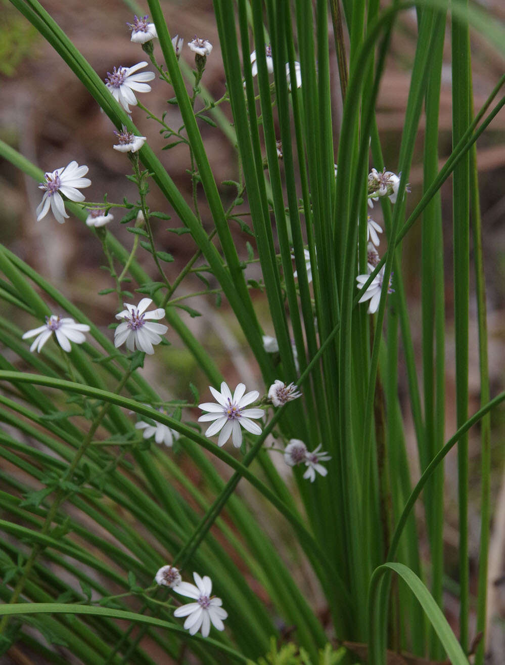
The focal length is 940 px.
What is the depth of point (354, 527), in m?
0.325
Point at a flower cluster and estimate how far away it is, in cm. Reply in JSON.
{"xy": [200, 597], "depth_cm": 31.8}
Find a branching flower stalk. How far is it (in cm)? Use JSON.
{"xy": [145, 209], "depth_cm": 28.7}
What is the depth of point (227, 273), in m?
0.313
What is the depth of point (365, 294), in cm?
30.5
